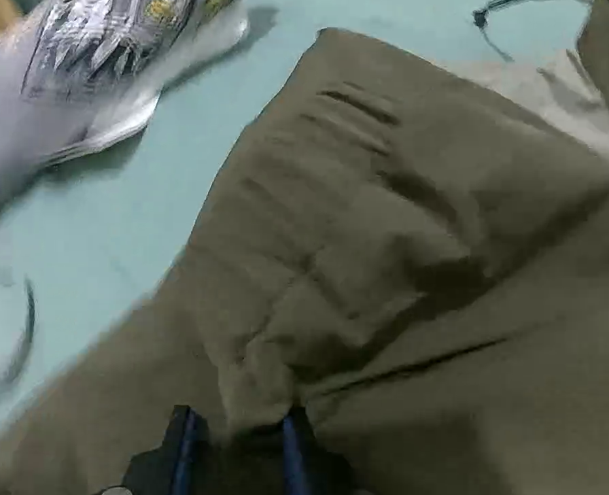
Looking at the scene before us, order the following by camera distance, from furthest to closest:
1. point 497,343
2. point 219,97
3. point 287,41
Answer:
point 287,41, point 219,97, point 497,343

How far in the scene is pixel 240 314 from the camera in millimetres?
112

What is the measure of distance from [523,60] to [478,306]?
0.20 metres

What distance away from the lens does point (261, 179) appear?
122 mm

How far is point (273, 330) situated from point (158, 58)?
16.2 centimetres

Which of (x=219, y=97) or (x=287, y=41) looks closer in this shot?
(x=219, y=97)

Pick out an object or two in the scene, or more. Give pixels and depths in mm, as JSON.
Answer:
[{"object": "olive garment", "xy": [477, 244], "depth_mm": 108}]

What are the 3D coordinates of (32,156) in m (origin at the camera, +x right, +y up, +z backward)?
(-0.128, 0.049, -0.169)

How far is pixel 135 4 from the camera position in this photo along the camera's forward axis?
0.544 ft

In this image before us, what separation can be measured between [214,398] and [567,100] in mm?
227

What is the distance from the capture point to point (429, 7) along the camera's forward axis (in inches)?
11.41

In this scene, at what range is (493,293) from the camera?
0.11 meters

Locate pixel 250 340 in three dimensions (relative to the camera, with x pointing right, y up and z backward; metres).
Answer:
(-0.014, -0.025, -0.108)

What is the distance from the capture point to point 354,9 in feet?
0.98

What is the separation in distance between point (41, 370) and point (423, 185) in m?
0.14

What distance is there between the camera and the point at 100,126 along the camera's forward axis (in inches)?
7.52

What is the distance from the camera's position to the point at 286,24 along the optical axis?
0.29 m

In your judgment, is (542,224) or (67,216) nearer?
(542,224)
